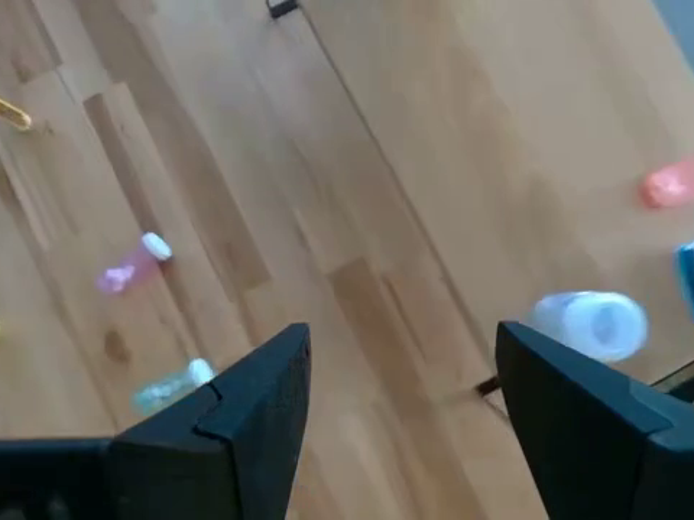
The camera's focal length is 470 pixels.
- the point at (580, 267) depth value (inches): 10.7
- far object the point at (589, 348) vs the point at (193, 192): point at (193, 192)
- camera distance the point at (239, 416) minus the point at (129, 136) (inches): -14.8
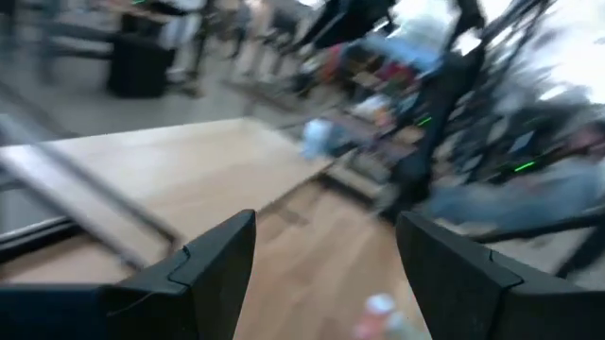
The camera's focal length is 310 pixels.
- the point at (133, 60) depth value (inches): 117.2
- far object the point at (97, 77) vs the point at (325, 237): point at (97, 77)
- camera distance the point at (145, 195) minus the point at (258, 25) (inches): -127.6
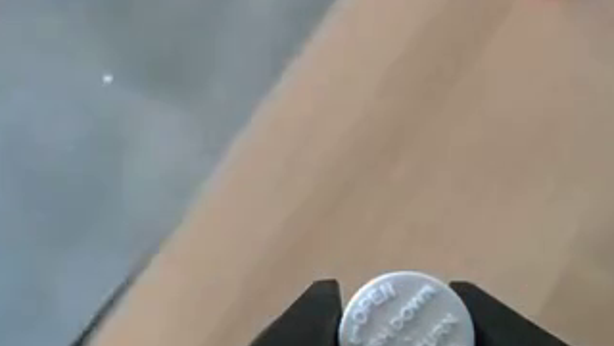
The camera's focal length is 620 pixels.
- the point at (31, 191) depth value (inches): 53.5
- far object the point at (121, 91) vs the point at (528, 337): point at (121, 91)
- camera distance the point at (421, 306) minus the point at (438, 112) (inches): -5.0
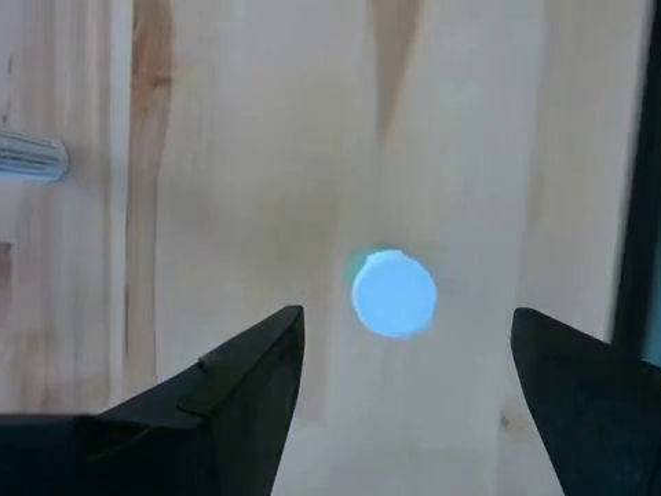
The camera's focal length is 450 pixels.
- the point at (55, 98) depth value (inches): 7.6
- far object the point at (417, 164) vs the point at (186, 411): point at (417, 164)
